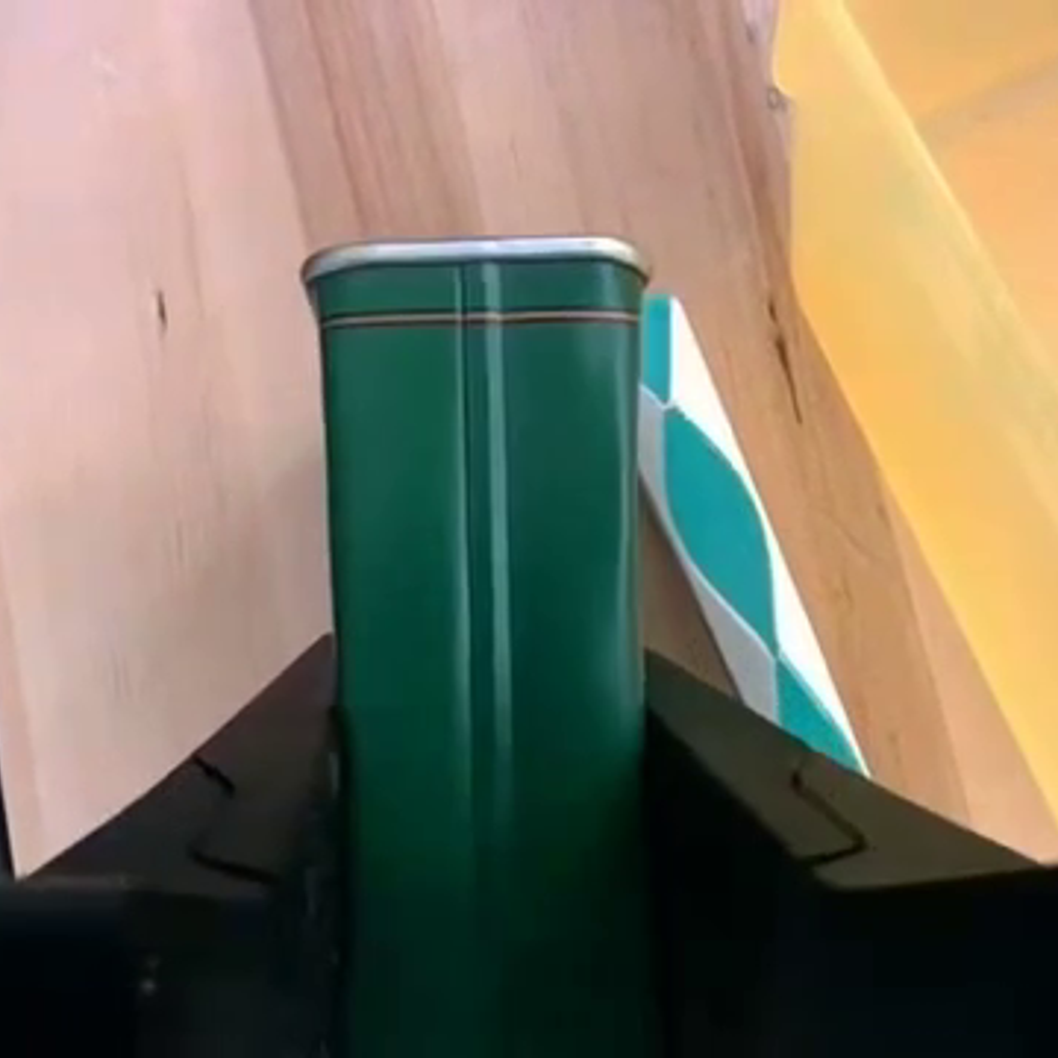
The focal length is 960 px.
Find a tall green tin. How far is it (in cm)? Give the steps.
Location: (477, 327)
Edges: (339, 649), (639, 647)
Apparent span = √((639 - 339)² + (649 - 647)²) = 300 px
True span ≈ 2.5 cm
Depth = focal length · true span / apparent span = 960 · 2.5 / 300 = 8.0 cm
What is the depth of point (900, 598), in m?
0.12
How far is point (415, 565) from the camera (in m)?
0.08
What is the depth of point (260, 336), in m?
0.15
